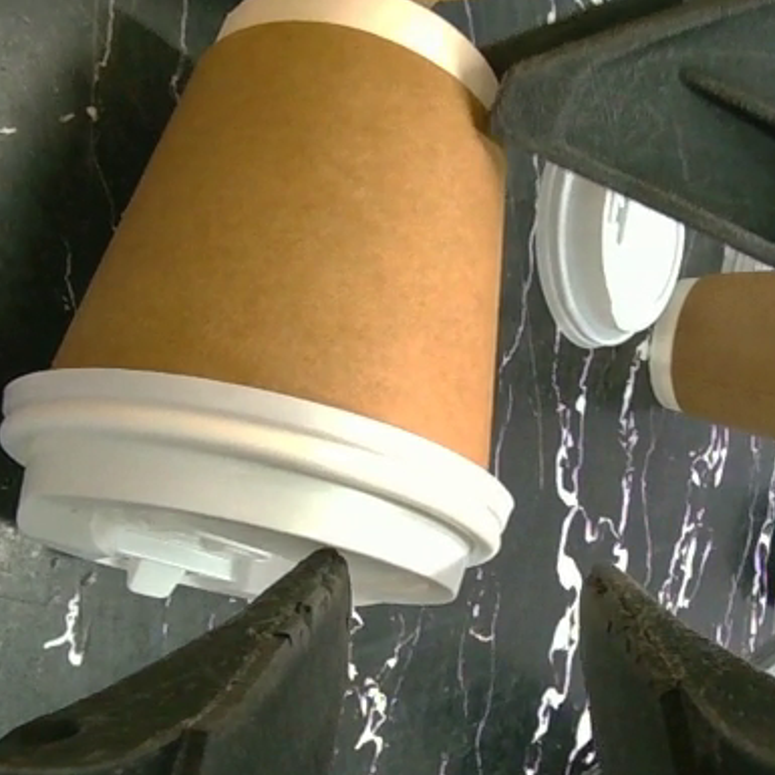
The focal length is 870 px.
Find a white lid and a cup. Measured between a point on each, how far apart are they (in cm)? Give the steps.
White lid: pixel (198, 476), depth: about 12.4 cm
Cup: pixel (250, 425), depth: about 12.3 cm
Difference across the image: about 1.1 cm
Depth difference = 12.4 - 12.3 = 0.1 cm
Total distance = sqrt(difference across the image^2 + depth difference^2) = sqrt(1.1^2 + 0.1^2) = 1.1 cm
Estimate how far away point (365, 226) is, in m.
0.138
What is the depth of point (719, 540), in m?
0.506
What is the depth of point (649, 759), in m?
0.088
